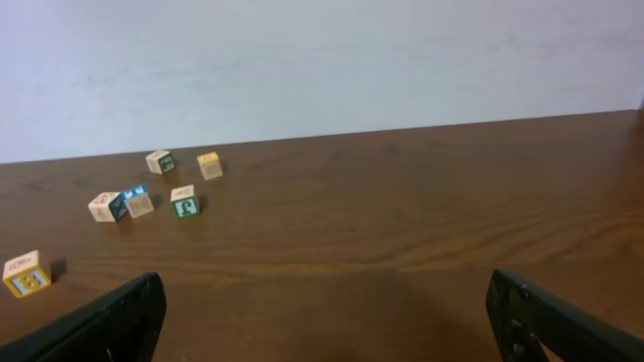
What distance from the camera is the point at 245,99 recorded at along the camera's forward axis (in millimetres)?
578

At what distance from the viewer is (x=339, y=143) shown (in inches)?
22.74

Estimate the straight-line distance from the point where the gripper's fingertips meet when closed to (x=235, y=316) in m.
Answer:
0.23

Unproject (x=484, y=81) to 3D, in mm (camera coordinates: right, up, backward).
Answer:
(287, 170, -564)

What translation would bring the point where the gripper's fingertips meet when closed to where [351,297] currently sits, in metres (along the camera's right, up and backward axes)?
(0.030, -0.072, -0.201)

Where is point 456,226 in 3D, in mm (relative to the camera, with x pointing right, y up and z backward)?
(153, -53, -362)

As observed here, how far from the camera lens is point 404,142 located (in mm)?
558

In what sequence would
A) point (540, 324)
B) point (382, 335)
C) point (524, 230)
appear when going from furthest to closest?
point (524, 230) > point (382, 335) > point (540, 324)

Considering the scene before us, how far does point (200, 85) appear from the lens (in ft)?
1.86

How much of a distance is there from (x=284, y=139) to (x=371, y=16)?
10.13 inches

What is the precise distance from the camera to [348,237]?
1.196 feet

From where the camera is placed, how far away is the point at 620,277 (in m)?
0.28

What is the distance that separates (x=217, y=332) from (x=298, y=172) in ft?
0.90

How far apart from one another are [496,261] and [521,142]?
0.30 m

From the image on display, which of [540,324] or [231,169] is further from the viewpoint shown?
[231,169]

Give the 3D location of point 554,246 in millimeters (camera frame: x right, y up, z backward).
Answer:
(234, -67, -321)

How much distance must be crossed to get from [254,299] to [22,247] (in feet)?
1.07

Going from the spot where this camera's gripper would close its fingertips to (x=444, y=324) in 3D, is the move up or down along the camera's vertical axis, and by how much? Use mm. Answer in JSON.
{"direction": "down", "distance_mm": 82}

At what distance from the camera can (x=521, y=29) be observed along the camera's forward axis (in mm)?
523

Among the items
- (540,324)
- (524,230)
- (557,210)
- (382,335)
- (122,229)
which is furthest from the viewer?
(122,229)

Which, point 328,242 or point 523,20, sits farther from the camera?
point 523,20

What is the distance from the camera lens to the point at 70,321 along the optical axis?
0.213 ft

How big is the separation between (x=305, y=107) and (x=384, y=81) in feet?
0.48

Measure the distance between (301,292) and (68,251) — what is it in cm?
29.7

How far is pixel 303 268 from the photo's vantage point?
13.03 inches

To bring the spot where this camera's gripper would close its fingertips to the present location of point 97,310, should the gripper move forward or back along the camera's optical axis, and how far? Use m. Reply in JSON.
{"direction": "back", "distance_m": 0.026}

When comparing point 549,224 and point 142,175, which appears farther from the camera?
point 142,175
